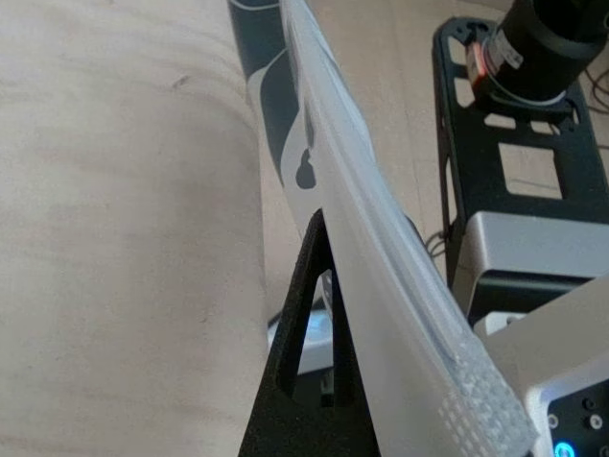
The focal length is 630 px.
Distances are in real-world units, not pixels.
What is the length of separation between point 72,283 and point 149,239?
1.32 inches

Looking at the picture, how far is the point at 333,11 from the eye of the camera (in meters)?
1.368

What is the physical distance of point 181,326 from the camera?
0.233 m

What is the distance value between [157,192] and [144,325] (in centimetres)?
5.7

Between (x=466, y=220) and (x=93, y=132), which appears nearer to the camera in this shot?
(x=93, y=132)

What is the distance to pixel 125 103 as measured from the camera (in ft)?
0.886

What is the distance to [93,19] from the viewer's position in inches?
11.20

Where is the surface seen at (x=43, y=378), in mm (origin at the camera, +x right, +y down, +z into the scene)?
(-89, 51, 210)

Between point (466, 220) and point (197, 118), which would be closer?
point (197, 118)

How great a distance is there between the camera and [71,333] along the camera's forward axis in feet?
0.721

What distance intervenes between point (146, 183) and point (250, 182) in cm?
4.4

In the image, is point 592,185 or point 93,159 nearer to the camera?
point 93,159

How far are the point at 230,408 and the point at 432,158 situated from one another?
113.4 cm

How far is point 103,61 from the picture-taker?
27.6cm

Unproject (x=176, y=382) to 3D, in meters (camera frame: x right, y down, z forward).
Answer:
(-0.046, 0.056, 0.223)

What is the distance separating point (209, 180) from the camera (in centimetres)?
26.6

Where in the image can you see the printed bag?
[352, 202]

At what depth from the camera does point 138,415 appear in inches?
8.43
